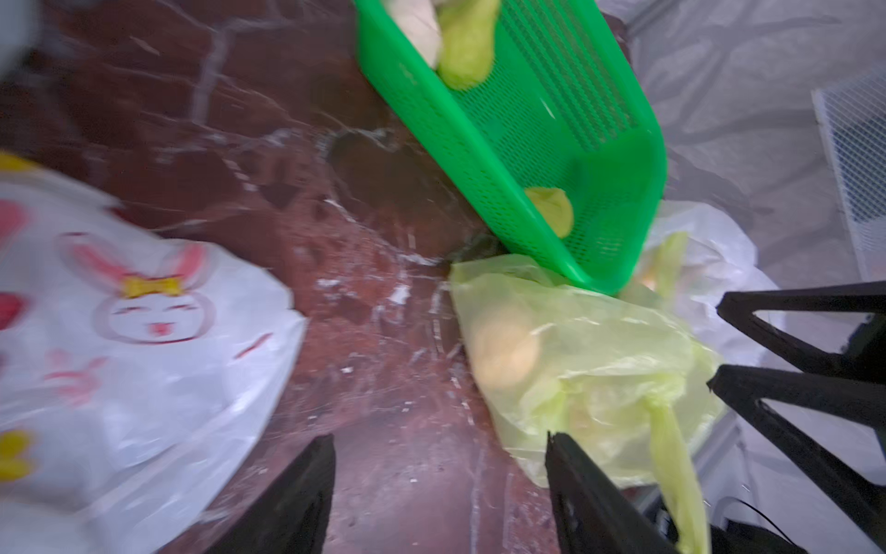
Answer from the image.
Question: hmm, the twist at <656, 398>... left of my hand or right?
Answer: right

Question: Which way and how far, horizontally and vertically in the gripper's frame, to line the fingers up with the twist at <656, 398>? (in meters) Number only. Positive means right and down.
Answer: [0.186, 0.122]

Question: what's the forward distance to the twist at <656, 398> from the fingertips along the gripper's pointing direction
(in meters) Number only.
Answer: 0.131

